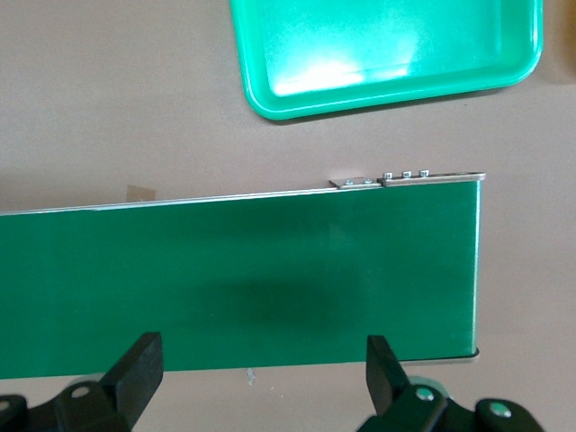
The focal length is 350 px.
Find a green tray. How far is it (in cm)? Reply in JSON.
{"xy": [317, 56], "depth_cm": 31.7}
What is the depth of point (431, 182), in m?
0.27
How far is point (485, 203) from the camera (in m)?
0.34
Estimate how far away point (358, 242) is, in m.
0.28
